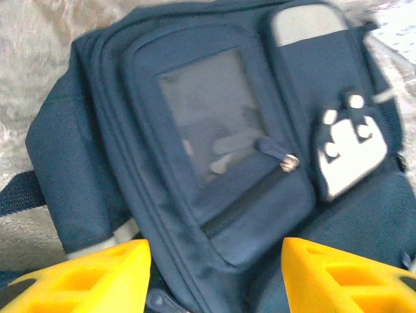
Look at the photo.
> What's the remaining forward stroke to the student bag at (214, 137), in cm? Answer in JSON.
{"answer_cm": 10.9}
